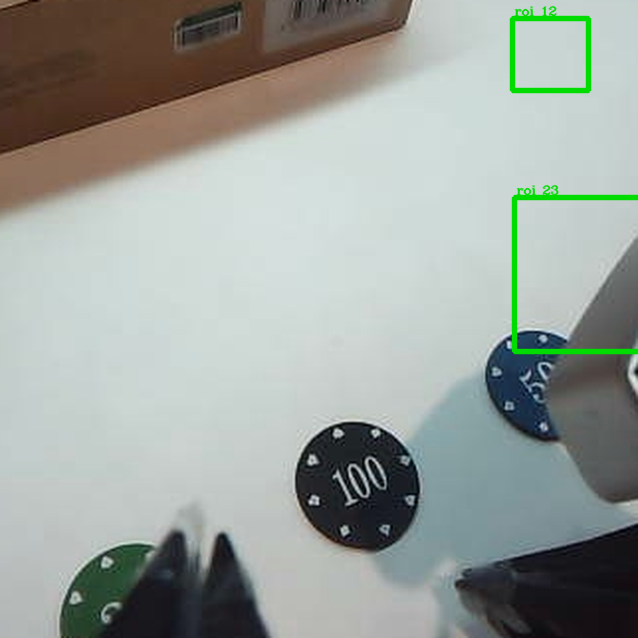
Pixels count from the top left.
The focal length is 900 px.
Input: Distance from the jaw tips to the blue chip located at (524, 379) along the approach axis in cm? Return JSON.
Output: {"value_cm": 17.5}
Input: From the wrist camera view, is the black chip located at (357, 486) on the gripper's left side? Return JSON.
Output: {"value": false}
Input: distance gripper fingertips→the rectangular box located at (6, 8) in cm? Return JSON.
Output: {"value_cm": 23.4}
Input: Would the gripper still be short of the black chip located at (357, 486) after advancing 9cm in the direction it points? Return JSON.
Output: {"value": true}
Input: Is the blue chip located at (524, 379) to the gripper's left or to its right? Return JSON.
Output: {"value": "right"}
